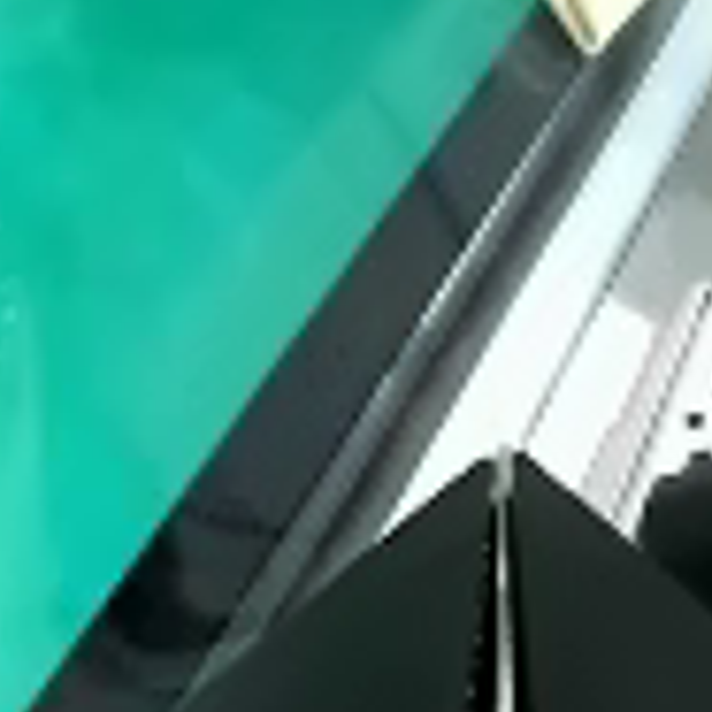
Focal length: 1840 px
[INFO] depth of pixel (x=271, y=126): 71 cm
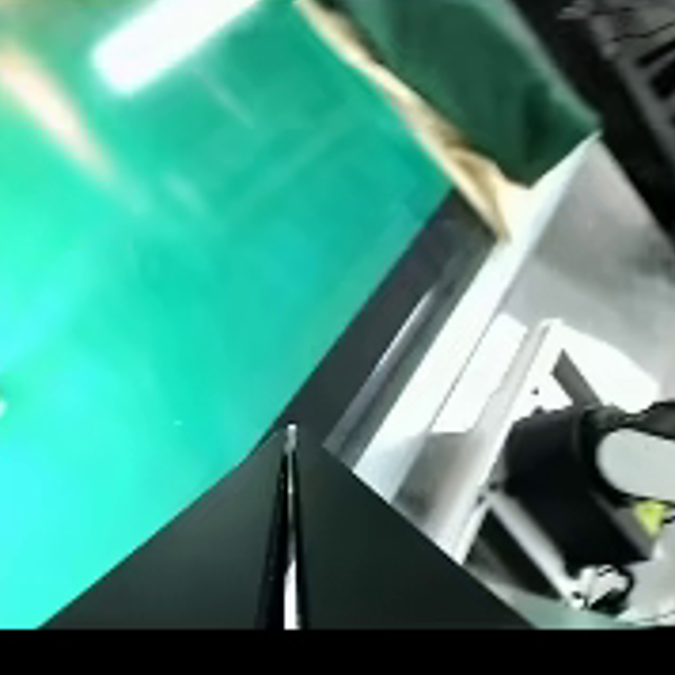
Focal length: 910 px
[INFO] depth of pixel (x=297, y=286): 71 cm
